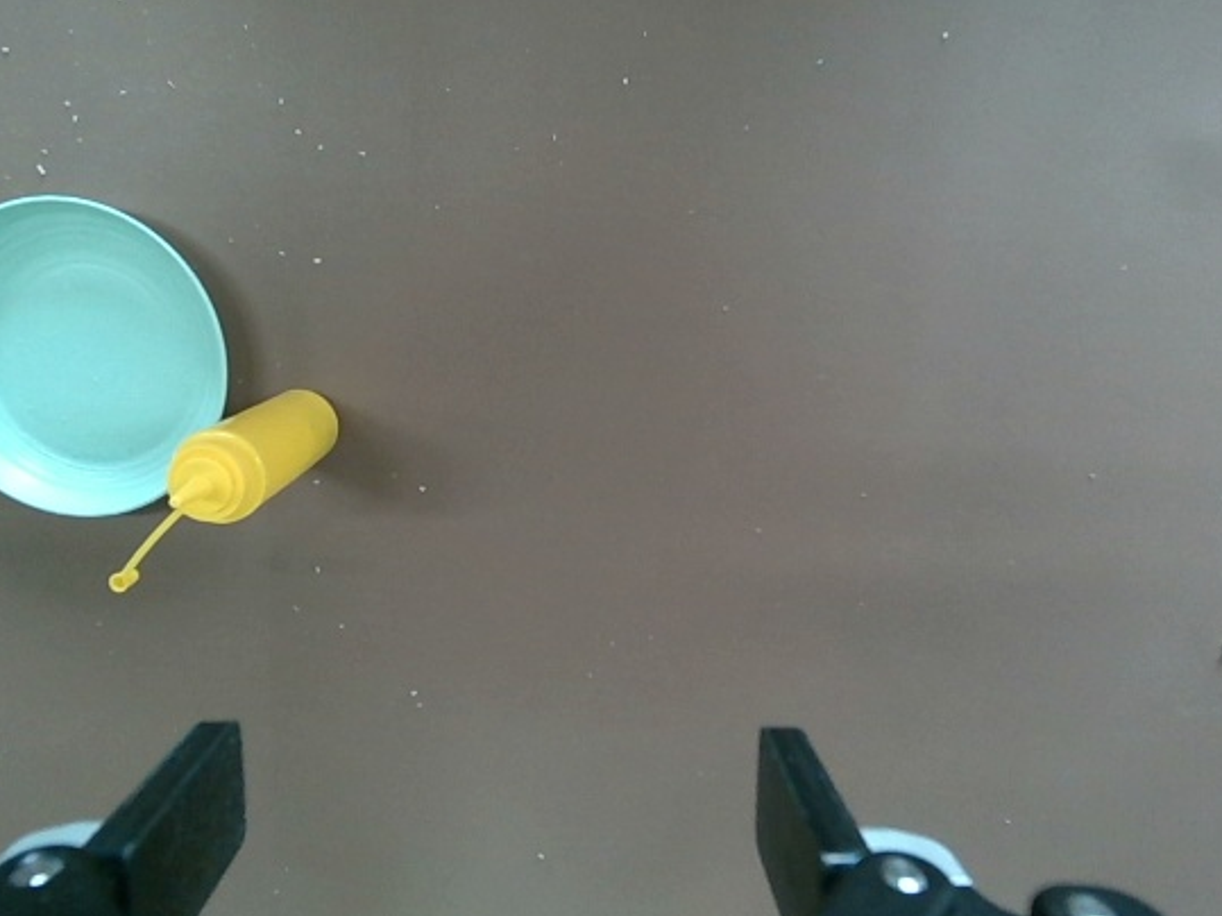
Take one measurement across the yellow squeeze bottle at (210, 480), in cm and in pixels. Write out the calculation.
Physical size: about 4.5 cm
Endpoints: (186, 441), (235, 520)
Size in the image = sqrt((235 - 186)^2 + (520 - 441)^2) = 93 px
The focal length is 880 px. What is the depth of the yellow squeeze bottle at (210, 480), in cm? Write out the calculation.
Distance = focal length * physical size / size in the image = 880 * 4.5 / 93 = 42.6 cm
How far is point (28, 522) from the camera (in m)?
0.59
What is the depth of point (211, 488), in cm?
41.4
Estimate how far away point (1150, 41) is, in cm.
50.2
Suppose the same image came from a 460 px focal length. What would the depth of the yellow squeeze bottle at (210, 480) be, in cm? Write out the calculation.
Distance = focal length * physical size / size in the image = 460 * 4.5 / 93 = 22.3 cm
